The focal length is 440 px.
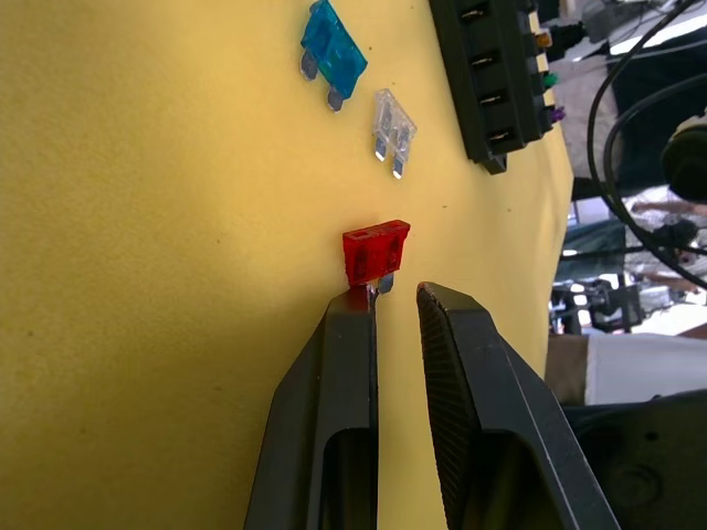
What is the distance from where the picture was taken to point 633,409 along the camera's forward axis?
0.878 ft

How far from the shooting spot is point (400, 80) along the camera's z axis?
0.14 metres

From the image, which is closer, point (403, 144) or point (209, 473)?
point (209, 473)

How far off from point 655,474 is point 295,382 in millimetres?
251

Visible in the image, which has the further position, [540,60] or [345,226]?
[540,60]

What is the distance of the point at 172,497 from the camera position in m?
0.06

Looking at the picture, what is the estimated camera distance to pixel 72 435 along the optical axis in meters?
0.05

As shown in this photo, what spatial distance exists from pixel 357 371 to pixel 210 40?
0.203ft

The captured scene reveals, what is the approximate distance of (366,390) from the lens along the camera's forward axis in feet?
0.21

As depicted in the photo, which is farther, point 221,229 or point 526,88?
point 526,88

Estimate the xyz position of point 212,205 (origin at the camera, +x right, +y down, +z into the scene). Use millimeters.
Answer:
(-23, -9, 72)

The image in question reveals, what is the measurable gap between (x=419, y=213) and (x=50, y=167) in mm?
101

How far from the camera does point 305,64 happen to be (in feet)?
0.32

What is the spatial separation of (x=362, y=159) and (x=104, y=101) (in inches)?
2.55

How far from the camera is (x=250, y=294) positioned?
76 millimetres

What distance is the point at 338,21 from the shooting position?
102 millimetres

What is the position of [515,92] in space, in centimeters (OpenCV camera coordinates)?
(6.3, -6.4, 16.9)
